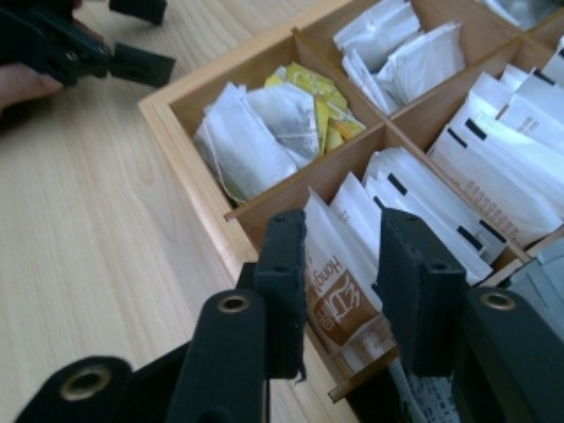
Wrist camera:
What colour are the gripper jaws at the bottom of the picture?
Black

What is the Euclidean distance between the brown-printed tea packet at 335,295 and the surface at 187,222 (inches)? Digits only.
4.8

Check whether the distance from the camera to the surface at 154,200 is below 6 inches. Yes or no?
no

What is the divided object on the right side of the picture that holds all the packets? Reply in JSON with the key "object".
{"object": "wooden box with compartments"}

Which of the surface at 187,222 and the surface at 242,92 is at the front, depth-wise?
surface at 242,92

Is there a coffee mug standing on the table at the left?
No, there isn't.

